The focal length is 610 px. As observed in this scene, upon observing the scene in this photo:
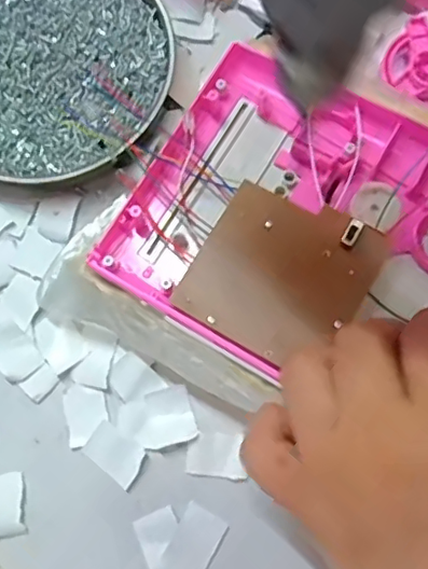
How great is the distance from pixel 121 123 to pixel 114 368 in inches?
5.02

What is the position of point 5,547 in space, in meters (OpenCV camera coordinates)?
(-0.097, 0.123, 0.286)

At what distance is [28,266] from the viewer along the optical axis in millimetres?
310

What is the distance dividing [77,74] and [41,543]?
0.236 meters

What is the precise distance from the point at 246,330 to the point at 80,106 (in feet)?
0.508

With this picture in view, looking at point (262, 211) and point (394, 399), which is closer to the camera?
point (394, 399)

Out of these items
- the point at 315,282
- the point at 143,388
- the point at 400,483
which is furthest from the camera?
the point at 143,388

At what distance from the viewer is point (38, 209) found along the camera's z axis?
319 millimetres

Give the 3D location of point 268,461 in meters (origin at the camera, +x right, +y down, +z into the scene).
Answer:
(0.020, 0.064, 0.224)

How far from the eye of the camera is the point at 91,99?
1.059 feet

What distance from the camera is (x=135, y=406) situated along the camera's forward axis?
0.296 m

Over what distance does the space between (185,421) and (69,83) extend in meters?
0.188

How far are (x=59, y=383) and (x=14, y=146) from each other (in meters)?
0.127

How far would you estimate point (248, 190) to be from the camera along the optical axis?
0.281 meters

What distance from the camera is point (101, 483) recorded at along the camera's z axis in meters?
0.289

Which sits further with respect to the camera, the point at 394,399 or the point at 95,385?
the point at 95,385

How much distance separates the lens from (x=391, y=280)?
0.276 m

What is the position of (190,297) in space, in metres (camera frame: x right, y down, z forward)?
(-0.010, 0.006, 0.269)

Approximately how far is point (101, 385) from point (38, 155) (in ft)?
0.411

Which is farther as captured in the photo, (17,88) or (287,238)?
(17,88)

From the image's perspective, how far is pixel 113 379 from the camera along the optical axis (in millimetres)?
298

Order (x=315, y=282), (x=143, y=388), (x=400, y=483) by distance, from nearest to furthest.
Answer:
1. (x=400, y=483)
2. (x=315, y=282)
3. (x=143, y=388)

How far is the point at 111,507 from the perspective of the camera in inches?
11.26
